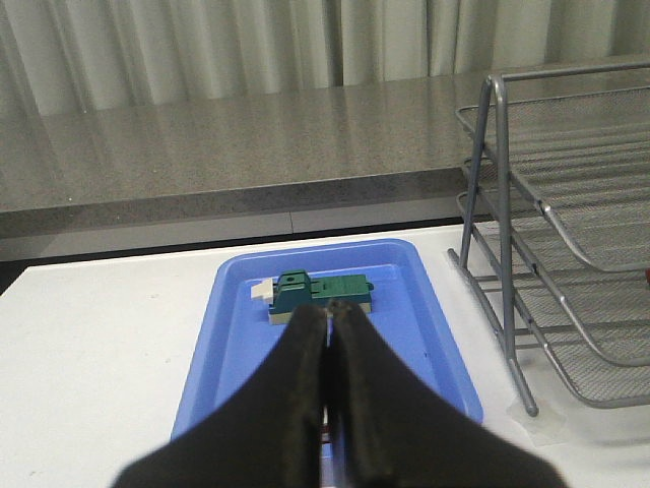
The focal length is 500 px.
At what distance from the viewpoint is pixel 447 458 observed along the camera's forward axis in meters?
0.063

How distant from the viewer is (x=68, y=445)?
1.530 feet

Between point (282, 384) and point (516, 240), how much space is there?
1.344ft

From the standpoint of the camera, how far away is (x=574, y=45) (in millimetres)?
1301

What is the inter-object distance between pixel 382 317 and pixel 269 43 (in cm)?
87.8

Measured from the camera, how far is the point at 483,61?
1.312 metres

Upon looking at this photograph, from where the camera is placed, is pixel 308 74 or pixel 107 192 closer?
pixel 107 192

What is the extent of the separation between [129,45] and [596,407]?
1.273 metres

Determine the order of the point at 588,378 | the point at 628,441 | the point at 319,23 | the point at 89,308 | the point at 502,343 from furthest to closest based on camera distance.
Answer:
the point at 319,23
the point at 89,308
the point at 502,343
the point at 588,378
the point at 628,441

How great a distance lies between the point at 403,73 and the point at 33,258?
93.0 cm

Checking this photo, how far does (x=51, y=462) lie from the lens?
1.479 feet

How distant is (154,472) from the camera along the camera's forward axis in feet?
0.200

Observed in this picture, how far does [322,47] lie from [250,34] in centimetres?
18.4

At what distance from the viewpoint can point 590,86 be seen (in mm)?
1009

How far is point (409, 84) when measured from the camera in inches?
48.13

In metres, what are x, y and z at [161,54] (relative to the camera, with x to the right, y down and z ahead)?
(-0.413, -0.421, 1.264)

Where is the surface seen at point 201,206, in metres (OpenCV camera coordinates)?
(-0.185, -0.022, 0.740)

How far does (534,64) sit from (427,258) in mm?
841

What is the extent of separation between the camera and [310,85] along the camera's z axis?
1302 millimetres

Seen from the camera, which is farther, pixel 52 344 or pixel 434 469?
pixel 52 344

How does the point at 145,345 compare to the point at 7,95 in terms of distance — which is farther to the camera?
the point at 7,95

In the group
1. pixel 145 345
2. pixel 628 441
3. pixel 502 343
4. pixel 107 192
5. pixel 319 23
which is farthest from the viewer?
pixel 319 23

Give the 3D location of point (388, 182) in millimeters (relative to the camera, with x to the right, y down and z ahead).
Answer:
(91, -57, 726)
